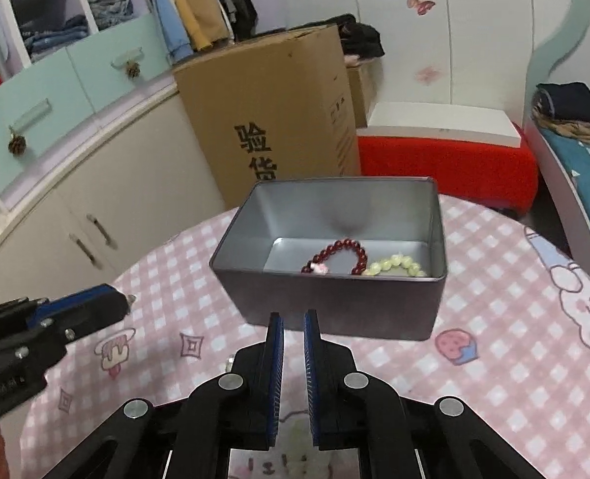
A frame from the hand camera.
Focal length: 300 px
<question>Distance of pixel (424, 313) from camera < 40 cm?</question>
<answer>Yes</answer>
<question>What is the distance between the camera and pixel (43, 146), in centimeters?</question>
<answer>The camera is 56.1 cm from pixel (43, 146).</answer>
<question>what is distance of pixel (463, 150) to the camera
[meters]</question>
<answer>The camera is 1.004 m from pixel (463, 150).</answer>
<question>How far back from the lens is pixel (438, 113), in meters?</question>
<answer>1.149 m, roughly.</answer>
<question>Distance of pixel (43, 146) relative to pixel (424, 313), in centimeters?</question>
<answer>Approximately 88.1 cm.</answer>
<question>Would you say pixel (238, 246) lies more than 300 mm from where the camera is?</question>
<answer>No</answer>
